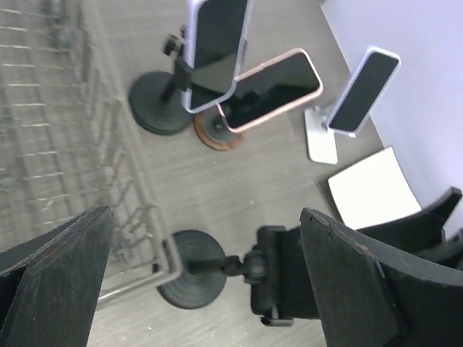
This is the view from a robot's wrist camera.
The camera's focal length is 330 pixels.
Q: Does the right side of the frame lie nearer to the black stand at <158, 113> than the left side does?
A: no
Q: For someone standing behind the camera and looking the same way, is the black stand at <158, 113> to their left or right?
A: left
